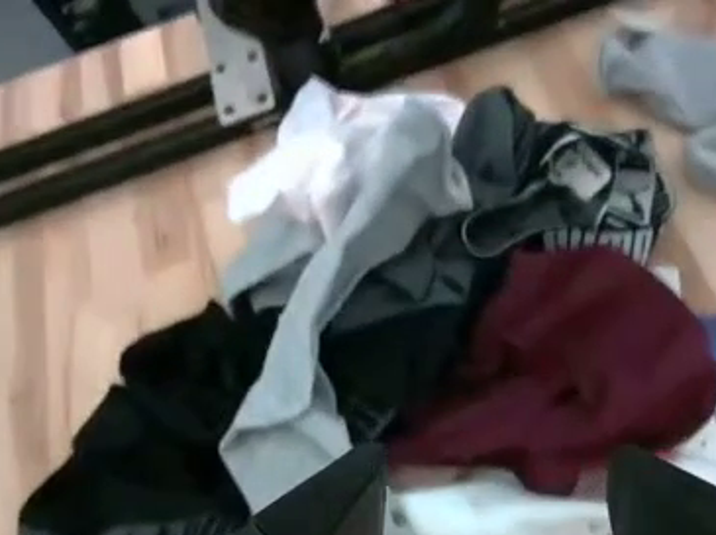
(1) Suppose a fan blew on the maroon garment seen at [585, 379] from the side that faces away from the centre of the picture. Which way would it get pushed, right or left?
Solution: Left
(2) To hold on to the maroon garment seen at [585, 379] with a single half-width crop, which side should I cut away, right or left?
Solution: Left
